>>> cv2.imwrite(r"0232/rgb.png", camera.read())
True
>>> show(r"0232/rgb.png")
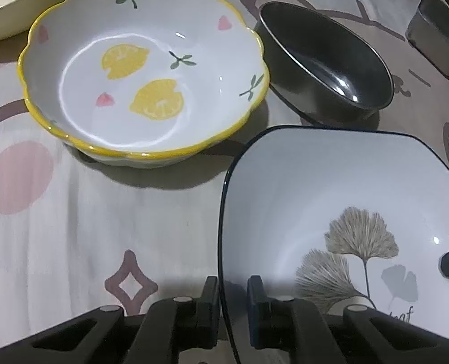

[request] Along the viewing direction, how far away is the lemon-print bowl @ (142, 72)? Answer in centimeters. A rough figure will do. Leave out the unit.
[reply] 23
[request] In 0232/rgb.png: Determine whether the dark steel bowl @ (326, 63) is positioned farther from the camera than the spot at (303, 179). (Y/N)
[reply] Y.
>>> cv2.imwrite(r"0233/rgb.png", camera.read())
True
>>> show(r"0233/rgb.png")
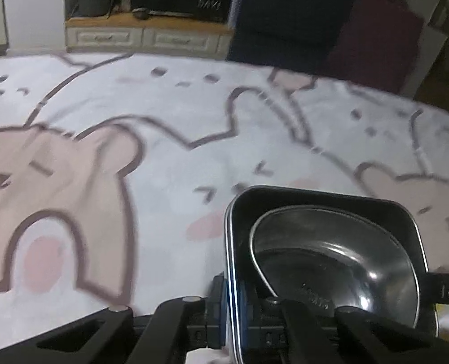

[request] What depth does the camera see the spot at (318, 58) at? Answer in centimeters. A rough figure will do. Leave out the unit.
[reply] 126
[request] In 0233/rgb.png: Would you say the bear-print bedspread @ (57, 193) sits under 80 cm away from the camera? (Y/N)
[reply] Y.
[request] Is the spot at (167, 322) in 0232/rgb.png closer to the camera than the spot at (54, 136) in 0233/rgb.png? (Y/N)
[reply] Y.
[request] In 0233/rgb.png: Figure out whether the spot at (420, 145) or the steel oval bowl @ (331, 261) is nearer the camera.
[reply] steel oval bowl @ (331, 261)
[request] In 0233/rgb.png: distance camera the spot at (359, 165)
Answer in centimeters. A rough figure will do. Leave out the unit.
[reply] 48
